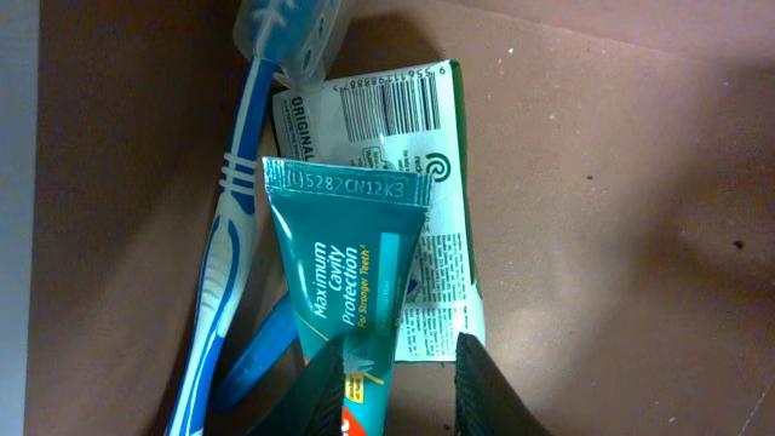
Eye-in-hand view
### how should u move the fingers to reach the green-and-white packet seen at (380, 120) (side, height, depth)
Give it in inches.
left: 0.0, up: 2.0 and forward: 1.4

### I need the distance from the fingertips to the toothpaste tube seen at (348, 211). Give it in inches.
1.5

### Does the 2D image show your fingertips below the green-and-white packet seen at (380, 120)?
yes

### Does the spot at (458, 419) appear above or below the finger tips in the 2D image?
below

